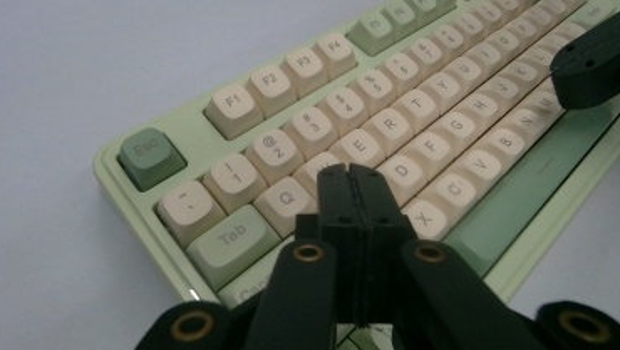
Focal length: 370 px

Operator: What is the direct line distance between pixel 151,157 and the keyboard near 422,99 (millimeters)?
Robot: Looks like 117 millimeters.
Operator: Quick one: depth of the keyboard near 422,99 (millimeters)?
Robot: I'd estimate 164 millimeters.
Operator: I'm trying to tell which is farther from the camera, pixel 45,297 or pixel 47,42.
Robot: Pixel 47,42, it's more distant.
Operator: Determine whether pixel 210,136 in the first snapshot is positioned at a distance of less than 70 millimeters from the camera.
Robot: No.
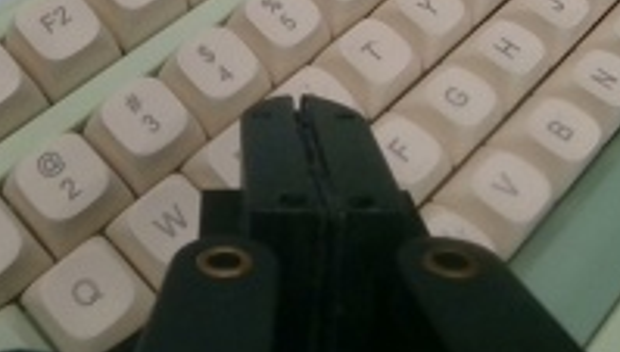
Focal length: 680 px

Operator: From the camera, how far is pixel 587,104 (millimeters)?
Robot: It's about 149 millimeters away.
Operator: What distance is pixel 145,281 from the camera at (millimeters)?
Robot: Somewhere near 119 millimeters.
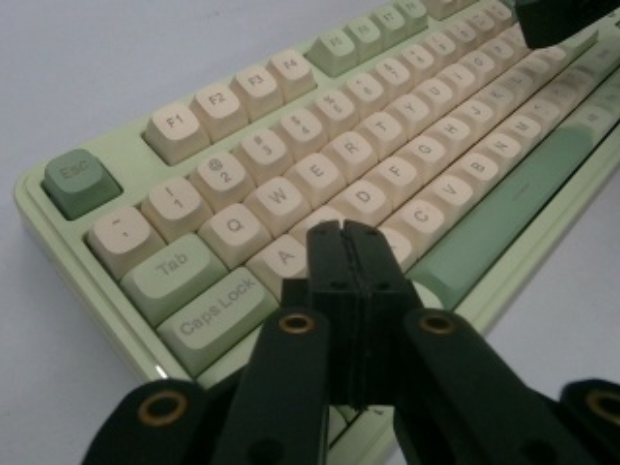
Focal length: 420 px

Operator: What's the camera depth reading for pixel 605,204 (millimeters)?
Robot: Close to 204 millimeters.
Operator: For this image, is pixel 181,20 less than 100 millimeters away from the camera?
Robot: No.
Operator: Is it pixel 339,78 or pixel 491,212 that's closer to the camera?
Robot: I'd say pixel 491,212.
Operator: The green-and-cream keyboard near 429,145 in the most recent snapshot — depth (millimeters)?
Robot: About 169 millimeters from the camera.
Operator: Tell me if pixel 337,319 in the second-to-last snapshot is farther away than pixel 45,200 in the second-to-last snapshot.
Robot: No.
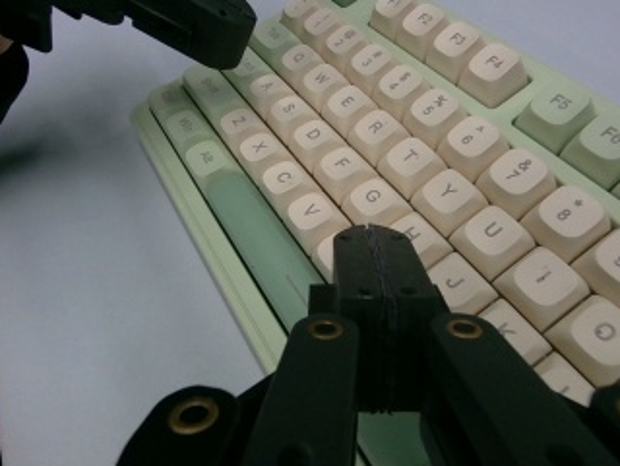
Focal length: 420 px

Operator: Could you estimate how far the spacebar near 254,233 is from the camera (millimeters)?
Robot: The depth is 143 millimeters.
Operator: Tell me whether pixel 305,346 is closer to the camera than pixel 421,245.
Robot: Yes.
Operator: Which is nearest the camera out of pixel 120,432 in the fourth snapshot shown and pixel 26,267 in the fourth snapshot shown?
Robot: Pixel 120,432 in the fourth snapshot shown is closer to the camera.
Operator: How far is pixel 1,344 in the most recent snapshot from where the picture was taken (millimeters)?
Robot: Looks like 177 millimeters.
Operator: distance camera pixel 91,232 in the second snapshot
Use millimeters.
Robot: 120 millimeters, roughly.
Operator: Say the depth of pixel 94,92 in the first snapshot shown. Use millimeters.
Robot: It's about 195 millimeters away.
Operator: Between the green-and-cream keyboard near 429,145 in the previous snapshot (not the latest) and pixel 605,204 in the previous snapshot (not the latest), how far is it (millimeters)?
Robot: Straight line: 102 millimeters.
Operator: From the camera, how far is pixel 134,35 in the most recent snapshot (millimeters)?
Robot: Around 286 millimeters.
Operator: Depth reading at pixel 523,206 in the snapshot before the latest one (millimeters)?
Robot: Estimated at 160 millimeters.
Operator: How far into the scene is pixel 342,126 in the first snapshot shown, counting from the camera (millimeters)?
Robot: Approximately 153 millimeters.
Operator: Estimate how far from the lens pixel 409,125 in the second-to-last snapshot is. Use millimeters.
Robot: About 176 millimeters.
